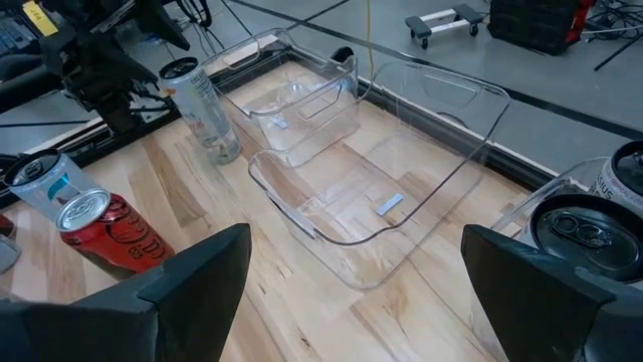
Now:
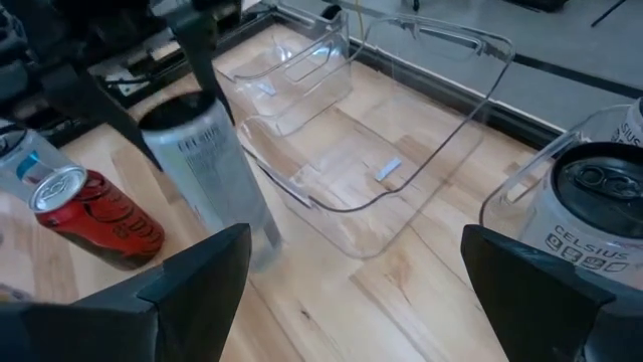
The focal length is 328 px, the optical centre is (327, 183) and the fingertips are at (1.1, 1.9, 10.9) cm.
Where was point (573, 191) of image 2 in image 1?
[549, 237]
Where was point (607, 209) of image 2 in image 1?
[578, 254]
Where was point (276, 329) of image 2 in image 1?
[276, 354]
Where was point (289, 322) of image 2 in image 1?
[289, 347]
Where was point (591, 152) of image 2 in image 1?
[566, 202]
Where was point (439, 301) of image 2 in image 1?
[434, 334]
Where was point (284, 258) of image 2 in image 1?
[288, 287]
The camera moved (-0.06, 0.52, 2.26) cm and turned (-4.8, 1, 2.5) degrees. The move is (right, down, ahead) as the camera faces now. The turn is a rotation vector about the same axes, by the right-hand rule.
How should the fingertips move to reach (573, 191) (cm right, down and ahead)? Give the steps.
In image 1: (549, 237)
Lens distortion: small
Corrected for the turn = (549, 237) rotated by (4.8, -1, -2.5) degrees = (540, 199)
Shift in x = 540 − 573 = -33 px
Pixels from centre = 540 − 327 = 213 px
Depth = (focal length × move right − pixels from centre × move ahead) / shift = (328 × (-0.06) − 213 × 2.26) / (-33) = (-19.68 − 481.38) / (-33) = -501.06 / (-33) = 15.2 cm
Right of the camera = (x − centre x) × depth / focal length = (573 − 327) × 15.2 / 328 = 11.4 cm
Down from the camera = (y − centre y) × depth / focal length = (191 − 183) × 15.2 / 328 = 0.4 cm
From the fingertips = (right, down, depth) − fingertips = (11.4, 0.4, 15.2) − (1.1, 1.9, 10.9) = (10.3, -1.5, 4.3) cm
Between the fingers? no
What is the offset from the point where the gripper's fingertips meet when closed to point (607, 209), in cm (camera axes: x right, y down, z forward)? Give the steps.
In image 1: (578, 254)
Lens distortion: small
Corrected for the turn = (578, 254) rotated by (4.8, -1, -2.5) degrees = (568, 214)
Shift in x = 568 − 607 = -39 px
Pixels from centre = 568 − 327 = 241 px
Depth = (focal length × move right − pixels from centre × move ahead) / shift = (328 × (-0.06) − 241 × 2.26) / (-39) = (-19.68 − 544.66) / (-39) = -564.34 / (-39) = 14.5 cm
Right of the camera = (x − centre x) × depth / focal length = (607 − 327) × 14.5 / 328 = 12.4 cm
Down from the camera = (y − centre y) × depth / focal length = (209 − 183) × 14.5 / 328 = 1.1 cm
From the fingertips = (right, down, depth) − fingertips = (12.4, 1.1, 14.5) − (1.1, 1.9, 10.9) = (11.3, -0.8, 3.6) cm
Between the fingers? no
